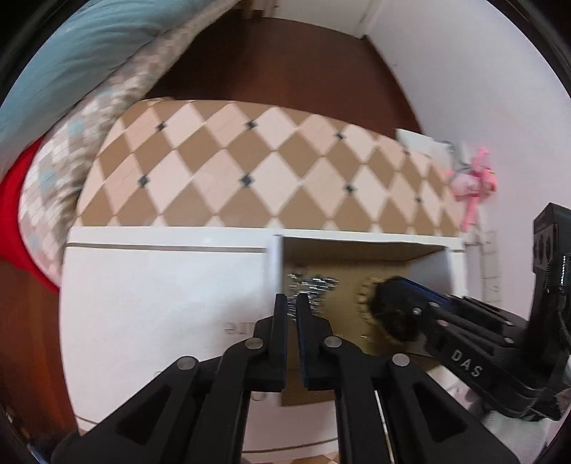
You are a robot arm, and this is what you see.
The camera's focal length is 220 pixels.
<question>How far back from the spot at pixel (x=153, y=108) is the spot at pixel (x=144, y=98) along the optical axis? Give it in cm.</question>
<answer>6.9</answer>
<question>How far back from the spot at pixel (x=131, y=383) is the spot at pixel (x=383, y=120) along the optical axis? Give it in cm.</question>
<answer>84.0</answer>
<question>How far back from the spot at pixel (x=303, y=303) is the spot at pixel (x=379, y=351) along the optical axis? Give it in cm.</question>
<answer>9.9</answer>
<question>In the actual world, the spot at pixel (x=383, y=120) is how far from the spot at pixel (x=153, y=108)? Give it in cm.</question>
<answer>115.5</answer>
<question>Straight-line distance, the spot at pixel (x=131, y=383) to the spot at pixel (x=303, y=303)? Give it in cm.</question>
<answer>20.9</answer>
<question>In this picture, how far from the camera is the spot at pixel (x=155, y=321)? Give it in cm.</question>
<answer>17.3</answer>
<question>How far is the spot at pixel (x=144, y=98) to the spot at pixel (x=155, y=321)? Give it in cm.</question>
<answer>41.2</answer>
